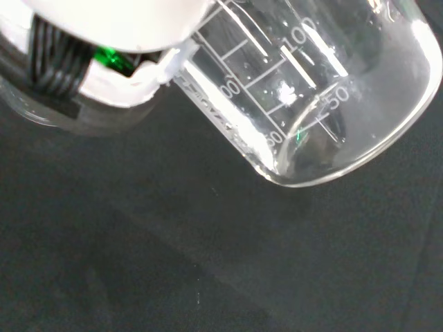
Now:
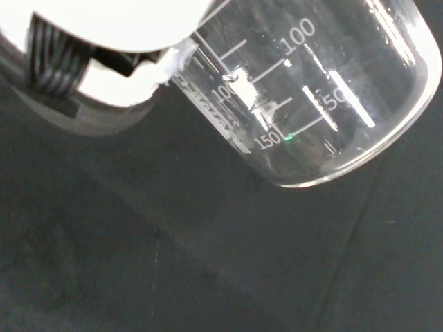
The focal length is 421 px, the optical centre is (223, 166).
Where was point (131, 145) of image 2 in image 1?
[162, 178]
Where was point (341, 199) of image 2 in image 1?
[402, 222]
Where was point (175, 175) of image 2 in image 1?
[211, 206]
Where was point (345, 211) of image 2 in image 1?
[408, 236]
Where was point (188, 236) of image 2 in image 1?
[232, 272]
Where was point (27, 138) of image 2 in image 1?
[54, 178]
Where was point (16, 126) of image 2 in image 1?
[43, 166]
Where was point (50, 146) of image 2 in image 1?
[78, 185]
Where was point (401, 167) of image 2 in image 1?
out of view
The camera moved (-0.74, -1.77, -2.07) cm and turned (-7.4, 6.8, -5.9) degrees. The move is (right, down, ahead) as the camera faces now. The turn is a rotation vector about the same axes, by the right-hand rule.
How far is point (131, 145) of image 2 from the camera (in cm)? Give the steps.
In image 1: (162, 178)
Lens distortion: small
Corrected for the turn = (162, 178) rotated by (7.4, -6.8, 5.9) degrees = (111, 114)
Parallax in y = 114 - 145 = -31 px
Pixels from centre = 114 - 166 = -52 px
Depth = (focal length * move down - pixels from centre * move ahead) / parallax = (421 * (-1.77) - (-52) * (-2.07)) / (-31) = (-745.17 - 107.64) / (-31) = -852.81 / (-31) = 27.5 cm
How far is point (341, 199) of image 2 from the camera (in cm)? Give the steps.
In image 1: (402, 222)
Lens distortion: small
Corrected for the turn = (402, 222) rotated by (7.4, -6.8, 5.9) degrees = (340, 181)
Parallax in y = 181 - 199 = -18 px
Pixels from centre = 181 - 166 = 15 px
Depth = (focal length * move down - pixels from centre * move ahead) / parallax = (421 * (-1.77) - 15 * (-2.07)) / (-18) = (-745.17 - (-31.05)) / (-18) = -714.12 / (-18) = 39.7 cm
